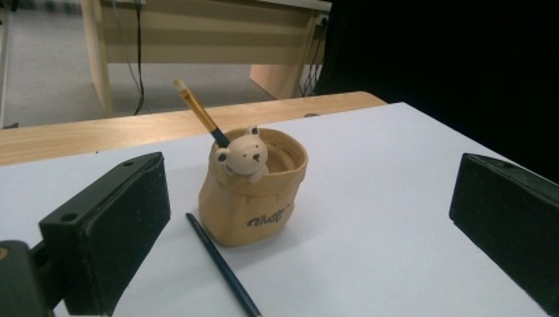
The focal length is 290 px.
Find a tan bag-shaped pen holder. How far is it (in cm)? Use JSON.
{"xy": [245, 208], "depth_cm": 21.2}
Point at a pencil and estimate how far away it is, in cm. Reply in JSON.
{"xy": [235, 287], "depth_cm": 20.6}
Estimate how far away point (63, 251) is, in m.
0.056
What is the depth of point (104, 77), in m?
1.394
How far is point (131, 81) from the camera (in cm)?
195.6
